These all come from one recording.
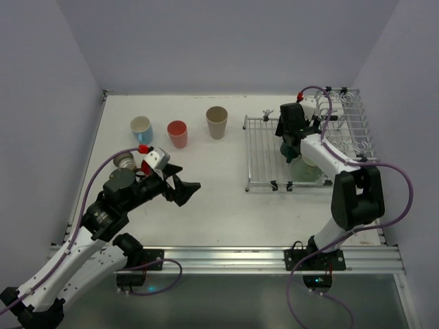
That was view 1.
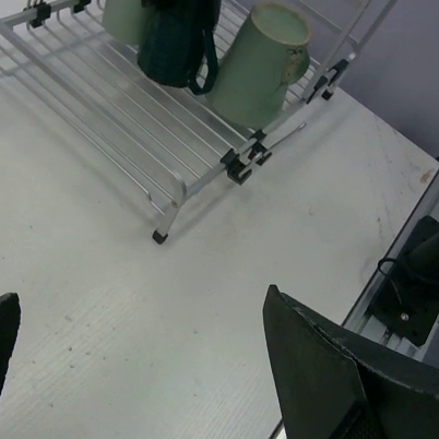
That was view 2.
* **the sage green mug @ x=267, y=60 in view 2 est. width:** 85 mm
